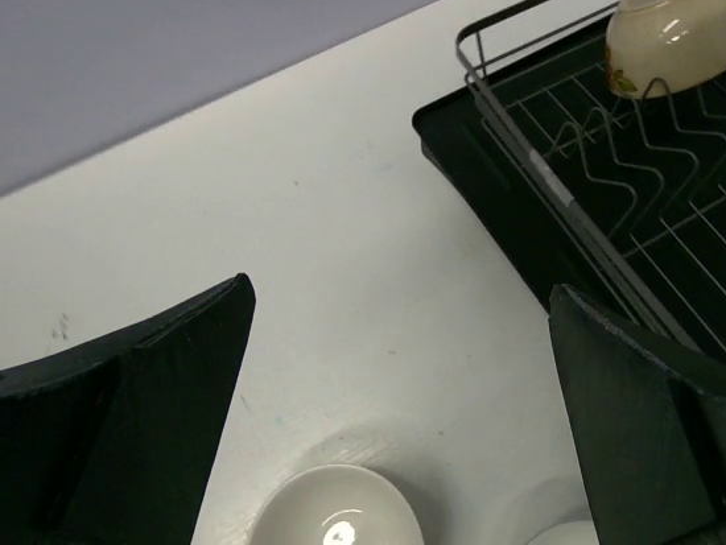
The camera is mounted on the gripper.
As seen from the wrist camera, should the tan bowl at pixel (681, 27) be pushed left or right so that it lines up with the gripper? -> left
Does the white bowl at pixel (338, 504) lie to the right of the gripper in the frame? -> No.
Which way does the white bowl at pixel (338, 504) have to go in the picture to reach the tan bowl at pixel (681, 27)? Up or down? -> up
